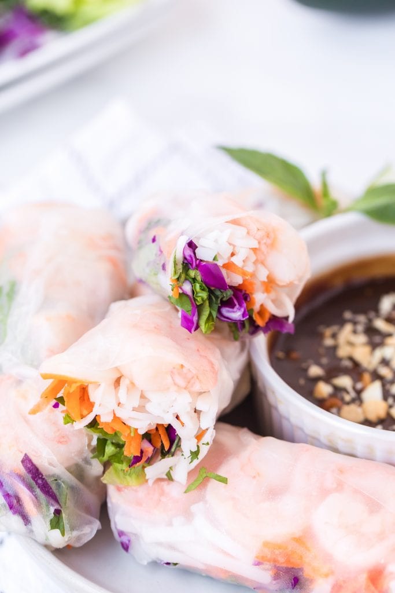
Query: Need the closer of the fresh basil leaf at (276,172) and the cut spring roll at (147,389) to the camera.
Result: the cut spring roll
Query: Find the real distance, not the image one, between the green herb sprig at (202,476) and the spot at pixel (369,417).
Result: 0.061 meters
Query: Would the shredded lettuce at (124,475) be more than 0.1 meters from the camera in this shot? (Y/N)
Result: Y
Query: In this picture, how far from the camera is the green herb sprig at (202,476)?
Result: 0.317 meters
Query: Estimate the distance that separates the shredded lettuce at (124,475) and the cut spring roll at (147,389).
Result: 0.032 meters
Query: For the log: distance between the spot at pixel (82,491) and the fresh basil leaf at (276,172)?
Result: 0.146 meters
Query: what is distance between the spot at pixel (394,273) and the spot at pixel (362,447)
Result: 0.092 meters
